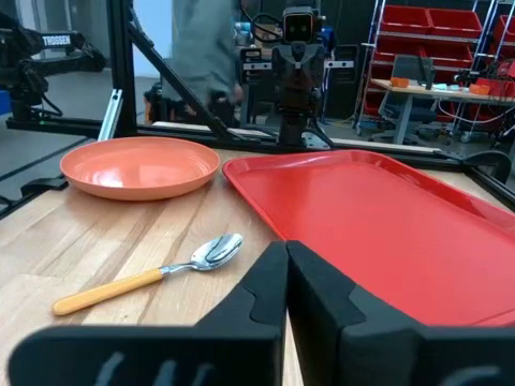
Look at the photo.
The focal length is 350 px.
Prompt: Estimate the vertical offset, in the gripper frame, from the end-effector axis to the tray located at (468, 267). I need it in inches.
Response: down by 6.3 inches

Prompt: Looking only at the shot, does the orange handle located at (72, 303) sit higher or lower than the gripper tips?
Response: lower

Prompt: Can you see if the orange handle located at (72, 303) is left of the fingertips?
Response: yes

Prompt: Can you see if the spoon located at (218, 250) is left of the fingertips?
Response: yes

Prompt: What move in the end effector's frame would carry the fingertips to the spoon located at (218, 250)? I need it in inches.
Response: left by 1.7 inches, down by 5.1 inches, forward by 9.0 inches

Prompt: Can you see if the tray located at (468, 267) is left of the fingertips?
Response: no

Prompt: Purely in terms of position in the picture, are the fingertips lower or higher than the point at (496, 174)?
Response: lower

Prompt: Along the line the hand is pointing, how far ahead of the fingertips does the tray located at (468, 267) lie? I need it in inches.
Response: 9.6 inches

